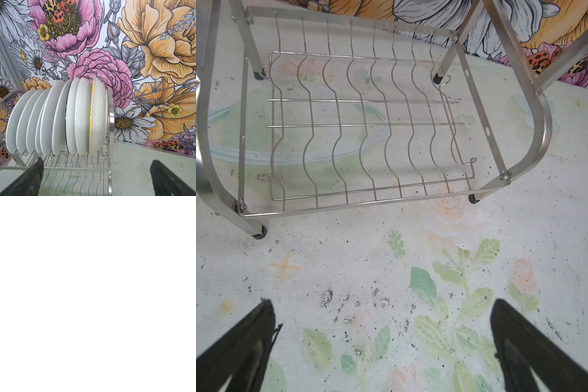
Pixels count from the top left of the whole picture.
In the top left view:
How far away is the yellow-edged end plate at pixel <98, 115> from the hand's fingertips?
13.7 cm.

